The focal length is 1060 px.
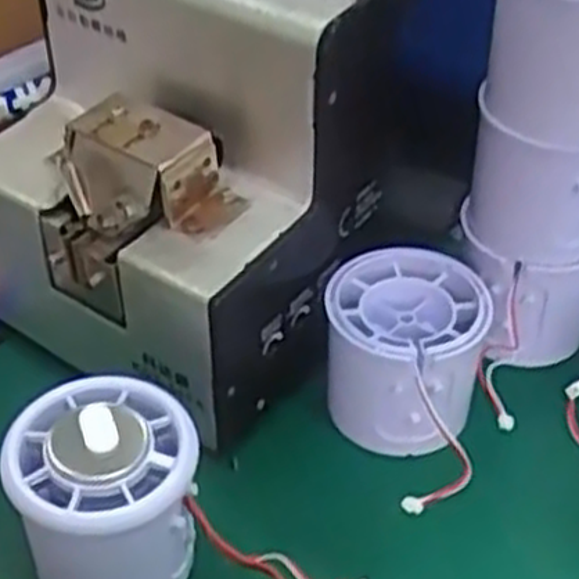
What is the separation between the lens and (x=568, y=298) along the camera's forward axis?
39.6 cm

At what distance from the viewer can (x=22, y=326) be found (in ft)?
1.338

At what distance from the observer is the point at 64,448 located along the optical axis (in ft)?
0.996

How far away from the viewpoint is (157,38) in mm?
351

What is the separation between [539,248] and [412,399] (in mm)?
70

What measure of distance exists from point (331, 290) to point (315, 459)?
61 mm

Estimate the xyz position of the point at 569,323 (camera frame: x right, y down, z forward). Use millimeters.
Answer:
(106, 13, 410)

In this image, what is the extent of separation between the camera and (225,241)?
33.8cm

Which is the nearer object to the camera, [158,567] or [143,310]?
[158,567]

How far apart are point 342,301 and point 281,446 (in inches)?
2.30

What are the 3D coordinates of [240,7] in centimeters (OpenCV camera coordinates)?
(-1.5, -8.7, 32.5)

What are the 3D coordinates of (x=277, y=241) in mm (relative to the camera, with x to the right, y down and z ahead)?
(-4, -15, 343)

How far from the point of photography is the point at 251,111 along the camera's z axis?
348 millimetres

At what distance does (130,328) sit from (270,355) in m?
0.049

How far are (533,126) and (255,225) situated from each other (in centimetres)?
9.5

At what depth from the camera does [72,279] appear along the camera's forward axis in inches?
14.47

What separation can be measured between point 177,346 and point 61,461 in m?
0.064

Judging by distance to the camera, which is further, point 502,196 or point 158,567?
point 502,196

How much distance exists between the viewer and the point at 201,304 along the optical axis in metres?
0.323

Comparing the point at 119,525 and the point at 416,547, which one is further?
the point at 416,547

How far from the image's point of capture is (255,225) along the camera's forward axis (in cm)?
34.5
